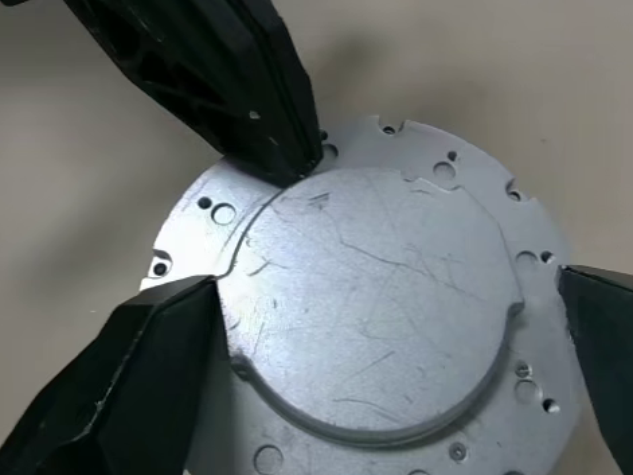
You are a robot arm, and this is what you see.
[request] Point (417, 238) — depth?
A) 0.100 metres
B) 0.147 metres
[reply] A
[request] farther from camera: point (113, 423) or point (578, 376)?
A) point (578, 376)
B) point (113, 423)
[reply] A
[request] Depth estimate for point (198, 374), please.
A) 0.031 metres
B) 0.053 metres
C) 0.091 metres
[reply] C
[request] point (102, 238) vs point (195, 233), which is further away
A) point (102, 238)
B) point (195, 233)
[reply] A
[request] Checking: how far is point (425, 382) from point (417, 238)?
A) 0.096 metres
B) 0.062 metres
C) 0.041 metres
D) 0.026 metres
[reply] D
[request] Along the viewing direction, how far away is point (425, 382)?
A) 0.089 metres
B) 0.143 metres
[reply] A
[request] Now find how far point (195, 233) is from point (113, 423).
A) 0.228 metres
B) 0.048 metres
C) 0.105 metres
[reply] B
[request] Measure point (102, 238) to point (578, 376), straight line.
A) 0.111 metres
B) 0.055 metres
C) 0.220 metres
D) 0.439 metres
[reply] A
